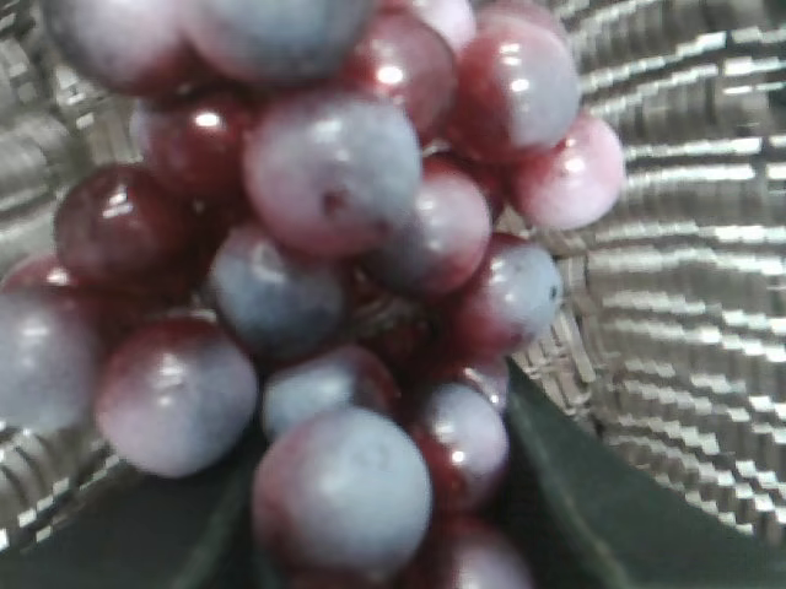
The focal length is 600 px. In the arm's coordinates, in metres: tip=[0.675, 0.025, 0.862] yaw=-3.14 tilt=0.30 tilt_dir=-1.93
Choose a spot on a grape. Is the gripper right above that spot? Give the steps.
Grape: pixel (321, 270)
Going straight down, the gripper lands at: (389, 398)
Offset right in the image ≈ -0.014 m
Offset up in the image ≈ 0.031 m
Image right, in the arm's axes = (cos(yaw), sin(yaw)) = (cos(-3.14), sin(-3.14)) = (-1.000, -0.002)
Image up, in the arm's axes = (-sin(yaw), cos(yaw)) = (0.002, -1.000)
Move = offset right × image right + offset up × image up = -0.014 × (-1.000, -0.002) + 0.031 × (0.002, -1.000) = (0.014, -0.031) m
Target = tip + move = (0.675, 0.025) + (0.014, -0.031) = (0.689, -0.006) m
Distance to move = √(0.014² + (-0.031)²) = 0.034 m
Lined up (within 0.02 m)? 0.034 ≥ 0.02, so no
